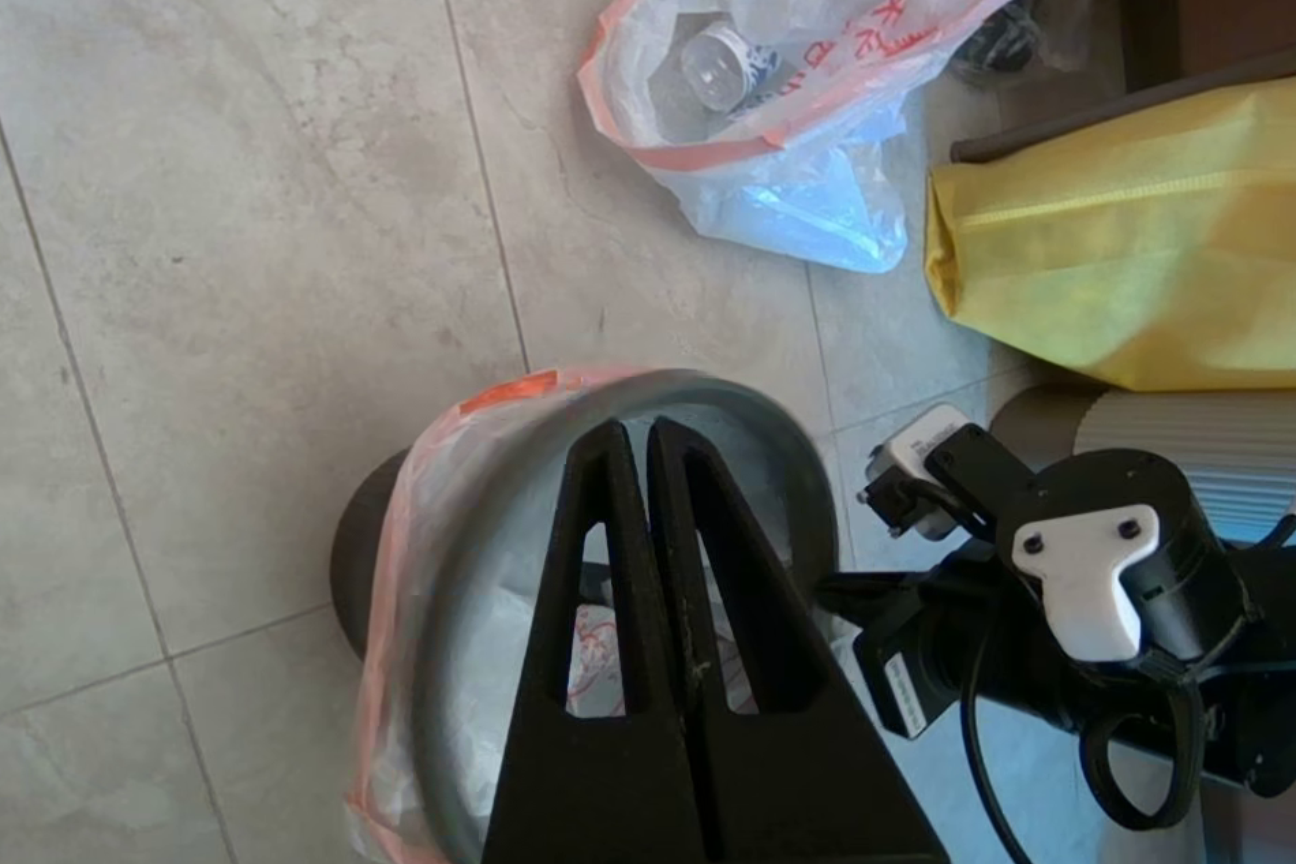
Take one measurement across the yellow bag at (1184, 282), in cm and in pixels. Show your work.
Real size ≈ 24.8 cm
Opposite edges: (1180, 98), (1187, 390)
Size in pixels = √((1187 - 1180)² + (390 - 98)²) = 292 px
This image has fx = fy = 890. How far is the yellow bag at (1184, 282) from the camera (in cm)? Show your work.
Depth = focal length · real size / size in pixels = 890 · 24.8 / 292 = 75.6 cm
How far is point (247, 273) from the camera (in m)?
0.60
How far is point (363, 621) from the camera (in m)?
0.60
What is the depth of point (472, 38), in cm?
66.8
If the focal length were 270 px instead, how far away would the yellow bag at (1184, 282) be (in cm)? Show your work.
Depth = focal length · real size / size in pixels = 270 · 24.8 / 292 = 22.9 cm
